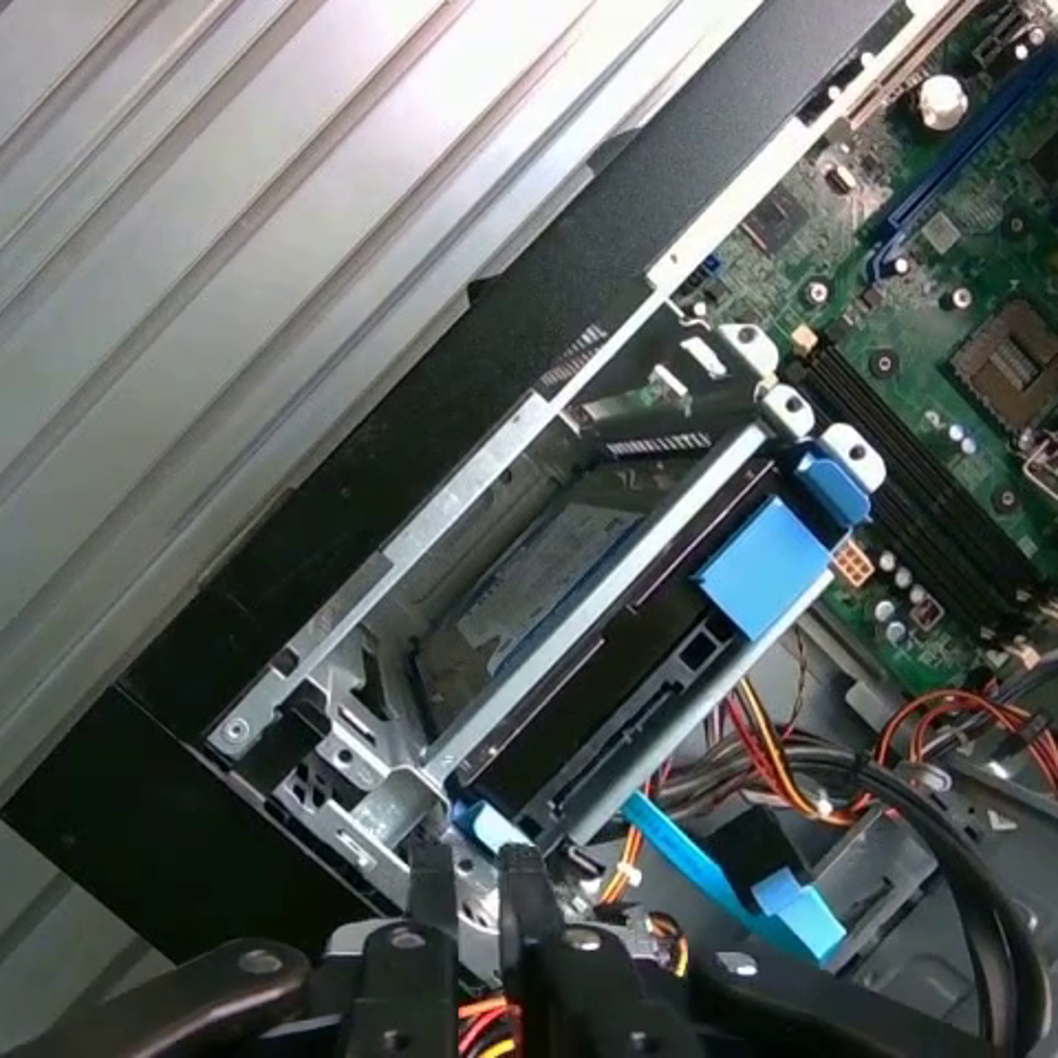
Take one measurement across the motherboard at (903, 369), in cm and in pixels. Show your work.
Physical size ~ 23.7 cm
Endpoints: (903, 69), (903, 686)
Apparent size = 686 - 69 = 617 px
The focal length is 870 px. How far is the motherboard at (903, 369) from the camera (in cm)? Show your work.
Distance = focal length * physical size / apparent size = 870 * 23.7 / 617 = 33.4 cm
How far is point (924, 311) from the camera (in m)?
0.335
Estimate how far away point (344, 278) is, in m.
0.333
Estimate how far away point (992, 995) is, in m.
0.243
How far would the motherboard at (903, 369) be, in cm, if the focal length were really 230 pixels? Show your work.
Distance = focal length * physical size / apparent size = 230 * 23.7 / 617 = 8.8 cm
